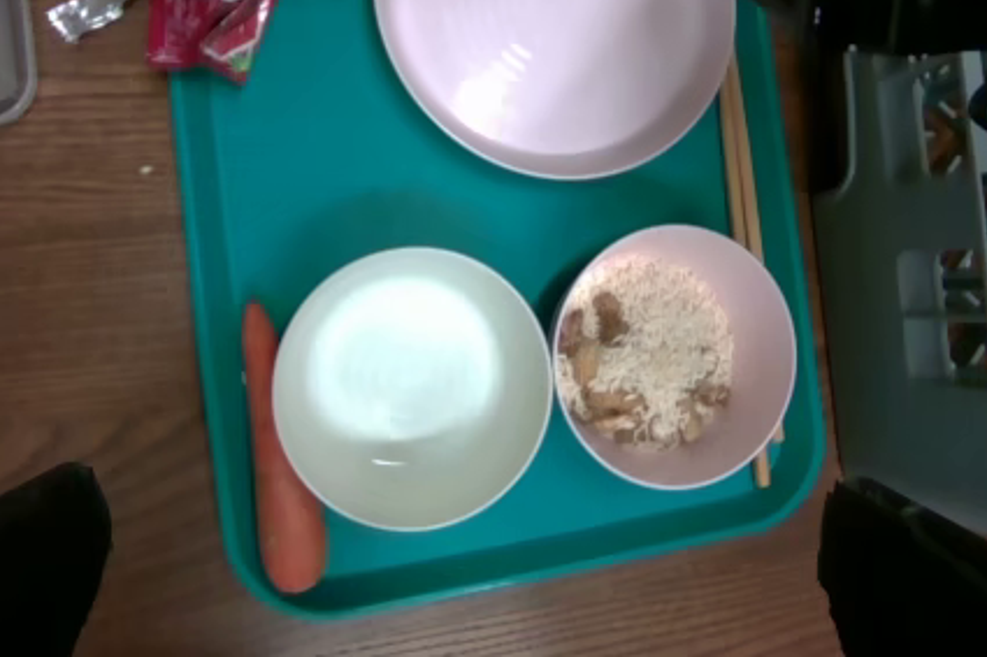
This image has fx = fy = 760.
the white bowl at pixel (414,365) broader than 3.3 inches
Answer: yes
